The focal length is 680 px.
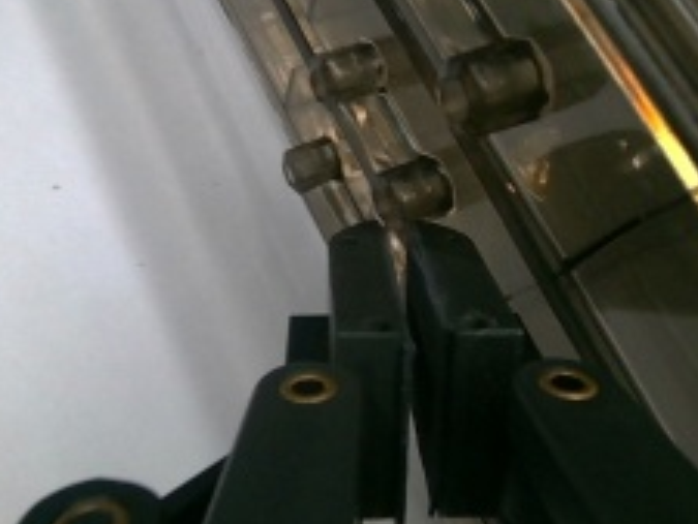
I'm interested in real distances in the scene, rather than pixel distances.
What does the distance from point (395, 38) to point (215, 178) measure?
0.229 ft

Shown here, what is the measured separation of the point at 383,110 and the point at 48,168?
0.088m

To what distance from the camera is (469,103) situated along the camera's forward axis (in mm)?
83

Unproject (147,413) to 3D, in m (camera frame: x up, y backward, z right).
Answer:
(-0.033, -0.146, -0.043)

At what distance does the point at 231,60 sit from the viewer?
0.587 ft

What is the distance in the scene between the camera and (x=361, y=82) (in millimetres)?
121

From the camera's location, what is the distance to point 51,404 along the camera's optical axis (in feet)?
0.469

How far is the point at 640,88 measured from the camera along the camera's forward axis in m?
0.071

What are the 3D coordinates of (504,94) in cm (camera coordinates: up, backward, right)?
(2.1, -8.4, 1.9)

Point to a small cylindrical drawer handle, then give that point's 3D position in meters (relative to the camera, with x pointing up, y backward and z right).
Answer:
(414, 187), at (0.011, -0.097, 0.009)

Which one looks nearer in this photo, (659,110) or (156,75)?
(659,110)

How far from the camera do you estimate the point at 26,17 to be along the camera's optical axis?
170 mm

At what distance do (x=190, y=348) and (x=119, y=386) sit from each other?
0.056ft

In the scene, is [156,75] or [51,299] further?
[156,75]

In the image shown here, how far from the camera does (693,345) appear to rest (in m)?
0.082

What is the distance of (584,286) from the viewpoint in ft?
0.306

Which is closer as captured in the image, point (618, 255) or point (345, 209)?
point (618, 255)
